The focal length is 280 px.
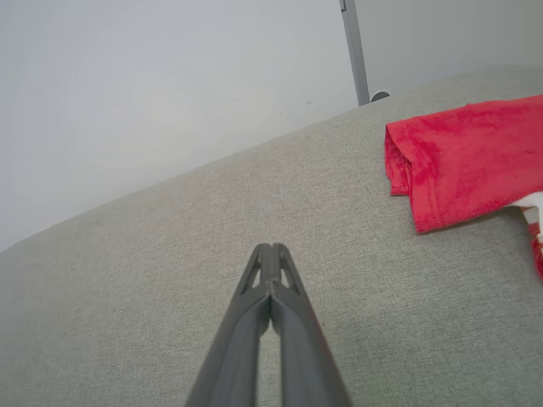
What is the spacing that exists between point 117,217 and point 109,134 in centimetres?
32.9

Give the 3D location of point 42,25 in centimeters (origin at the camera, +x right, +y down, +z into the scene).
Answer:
(-43.4, -33.7, 52.3)

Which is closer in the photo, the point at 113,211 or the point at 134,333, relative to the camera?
the point at 134,333

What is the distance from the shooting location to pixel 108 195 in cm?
75.9

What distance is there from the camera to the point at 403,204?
235 mm

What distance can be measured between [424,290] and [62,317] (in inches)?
14.06

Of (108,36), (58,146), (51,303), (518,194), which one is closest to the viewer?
(518,194)

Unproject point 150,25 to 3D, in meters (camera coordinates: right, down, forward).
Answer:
(-0.226, -0.331, 0.530)

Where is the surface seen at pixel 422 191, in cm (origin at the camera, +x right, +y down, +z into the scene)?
(11.9, -1.0, 22.1)

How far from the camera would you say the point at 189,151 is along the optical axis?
2.257ft

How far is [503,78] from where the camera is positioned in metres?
0.35

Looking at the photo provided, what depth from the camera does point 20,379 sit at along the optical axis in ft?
0.83

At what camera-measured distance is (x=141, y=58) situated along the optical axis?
0.56 meters

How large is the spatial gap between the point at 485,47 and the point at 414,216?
2.018 feet

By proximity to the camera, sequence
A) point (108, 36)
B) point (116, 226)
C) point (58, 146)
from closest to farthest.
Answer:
1. point (116, 226)
2. point (108, 36)
3. point (58, 146)

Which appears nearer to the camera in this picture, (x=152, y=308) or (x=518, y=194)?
(x=518, y=194)

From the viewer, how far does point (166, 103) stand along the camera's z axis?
0.62 m

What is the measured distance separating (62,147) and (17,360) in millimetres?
561

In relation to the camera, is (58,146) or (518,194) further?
(58,146)

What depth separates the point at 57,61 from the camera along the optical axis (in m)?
0.56

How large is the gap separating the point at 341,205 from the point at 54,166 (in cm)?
76.4

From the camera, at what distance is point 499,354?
0.14 metres

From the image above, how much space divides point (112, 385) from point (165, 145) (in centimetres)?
56.5
